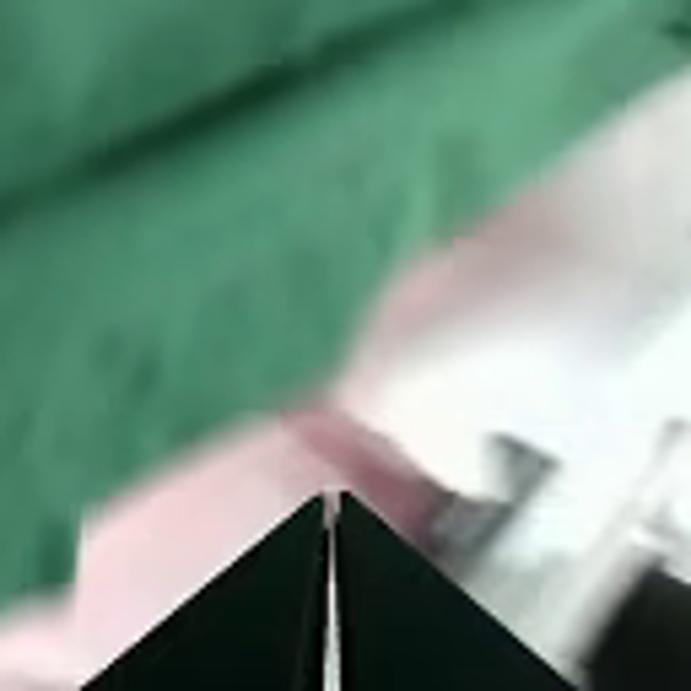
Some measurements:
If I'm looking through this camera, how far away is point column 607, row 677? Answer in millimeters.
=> 750 millimeters
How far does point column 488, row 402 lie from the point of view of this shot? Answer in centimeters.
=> 62.7 centimeters
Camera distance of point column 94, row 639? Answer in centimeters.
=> 40.3 centimeters
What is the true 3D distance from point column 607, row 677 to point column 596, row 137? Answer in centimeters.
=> 31.9 centimeters
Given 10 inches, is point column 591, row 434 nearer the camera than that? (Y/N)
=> N
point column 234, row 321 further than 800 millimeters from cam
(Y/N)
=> N
